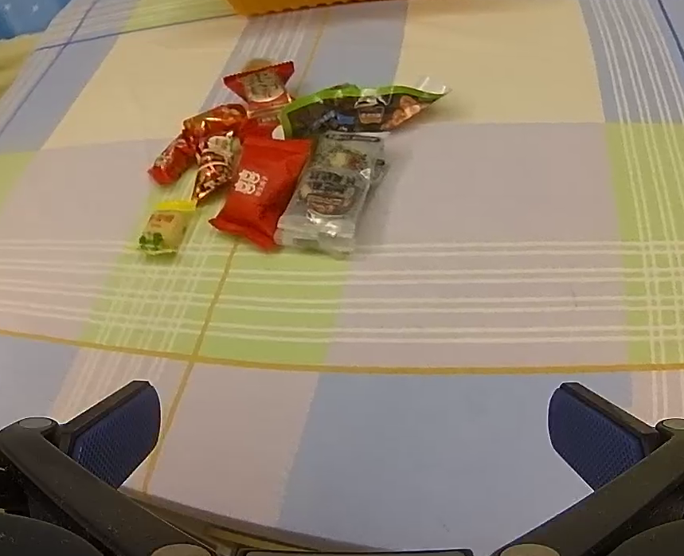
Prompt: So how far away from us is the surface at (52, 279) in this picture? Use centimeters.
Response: ~36.6 cm

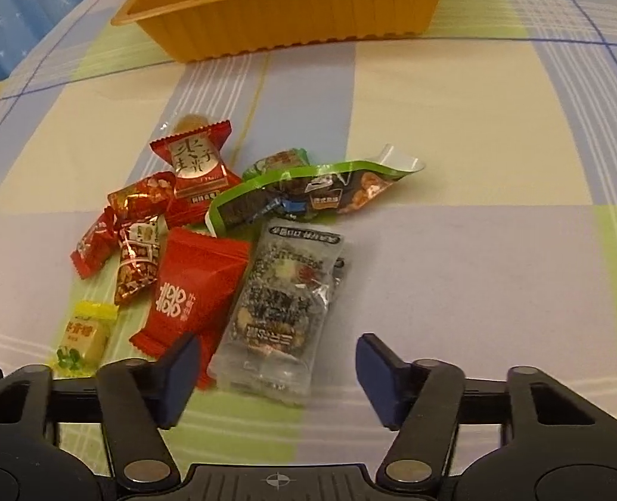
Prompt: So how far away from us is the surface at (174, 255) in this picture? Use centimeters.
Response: ~20.6 cm

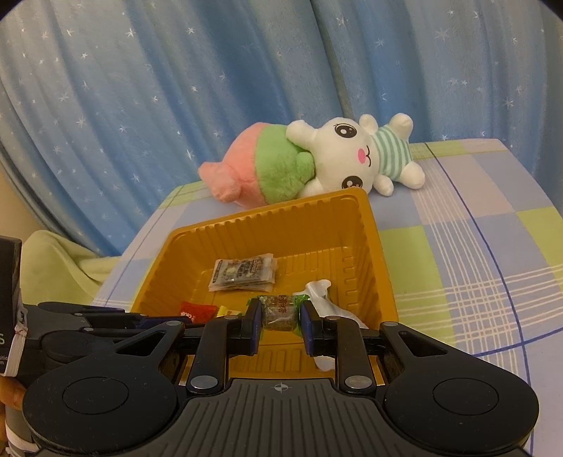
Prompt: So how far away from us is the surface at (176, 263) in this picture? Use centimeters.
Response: ~34.3 cm

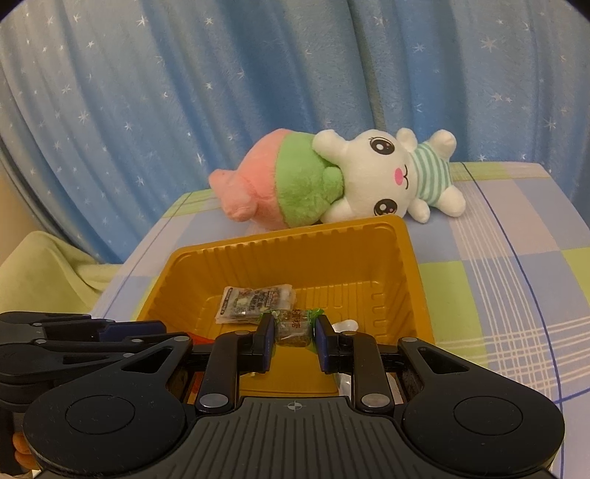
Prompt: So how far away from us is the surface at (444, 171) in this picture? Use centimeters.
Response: ~30.9 cm

